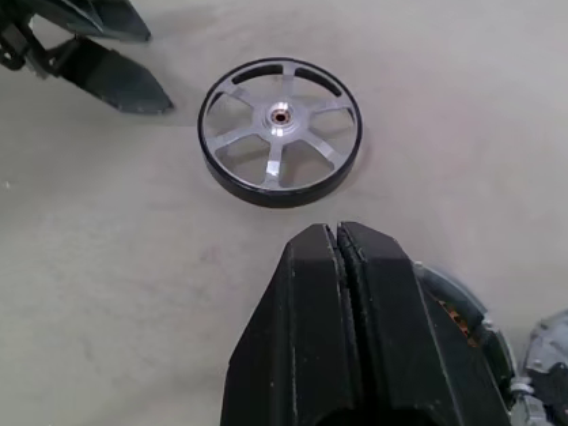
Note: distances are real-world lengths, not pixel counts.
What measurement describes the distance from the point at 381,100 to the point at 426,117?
0.027 meters

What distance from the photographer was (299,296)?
70 millimetres

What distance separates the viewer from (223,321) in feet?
0.681

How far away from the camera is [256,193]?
0.239 metres

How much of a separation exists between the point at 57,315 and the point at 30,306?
0.012 meters

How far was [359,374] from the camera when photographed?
0.203 feet

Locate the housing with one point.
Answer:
(458, 315)

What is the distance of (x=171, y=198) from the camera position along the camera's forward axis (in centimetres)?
24.8

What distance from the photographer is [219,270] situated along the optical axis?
0.732 feet

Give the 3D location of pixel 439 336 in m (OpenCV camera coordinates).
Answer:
(0.019, 0.015, 0.066)

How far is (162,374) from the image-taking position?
0.193 meters

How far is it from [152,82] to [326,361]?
0.249 metres

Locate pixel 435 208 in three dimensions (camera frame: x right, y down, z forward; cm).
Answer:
(7.1, -0.2, 25.2)

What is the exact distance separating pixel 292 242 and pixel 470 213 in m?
0.188

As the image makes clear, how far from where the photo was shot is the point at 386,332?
0.211 ft

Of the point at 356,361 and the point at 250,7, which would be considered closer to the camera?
the point at 356,361

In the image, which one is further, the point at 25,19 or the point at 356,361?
the point at 25,19

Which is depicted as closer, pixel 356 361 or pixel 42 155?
pixel 356 361
